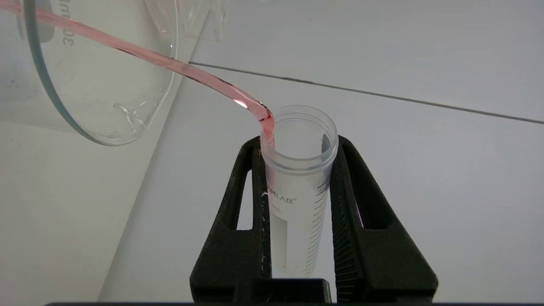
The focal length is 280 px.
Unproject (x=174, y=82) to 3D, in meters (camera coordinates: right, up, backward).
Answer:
(-0.140, 0.104, -0.389)

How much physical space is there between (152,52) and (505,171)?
483mm

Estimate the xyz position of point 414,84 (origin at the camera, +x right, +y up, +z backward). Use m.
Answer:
(0.219, 0.113, -0.432)

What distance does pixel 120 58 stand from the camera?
10.18 inches

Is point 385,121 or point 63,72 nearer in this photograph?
point 63,72

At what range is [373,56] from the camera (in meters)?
0.45

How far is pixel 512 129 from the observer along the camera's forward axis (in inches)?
16.12

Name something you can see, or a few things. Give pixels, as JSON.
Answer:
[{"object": "clear test tube", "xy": [298, 178]}]

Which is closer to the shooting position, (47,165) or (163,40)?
(47,165)

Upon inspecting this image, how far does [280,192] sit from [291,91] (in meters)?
0.29

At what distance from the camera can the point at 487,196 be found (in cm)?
37.0

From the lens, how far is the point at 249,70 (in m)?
0.43

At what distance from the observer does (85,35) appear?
21.1cm

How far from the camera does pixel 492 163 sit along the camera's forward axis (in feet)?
1.27

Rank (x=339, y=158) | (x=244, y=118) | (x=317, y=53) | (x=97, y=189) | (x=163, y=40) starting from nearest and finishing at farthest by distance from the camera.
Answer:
(x=339, y=158), (x=97, y=189), (x=163, y=40), (x=244, y=118), (x=317, y=53)

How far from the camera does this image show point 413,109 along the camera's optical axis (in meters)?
0.42

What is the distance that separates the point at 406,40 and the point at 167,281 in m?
0.51

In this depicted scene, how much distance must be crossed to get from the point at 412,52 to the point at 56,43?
0.47m
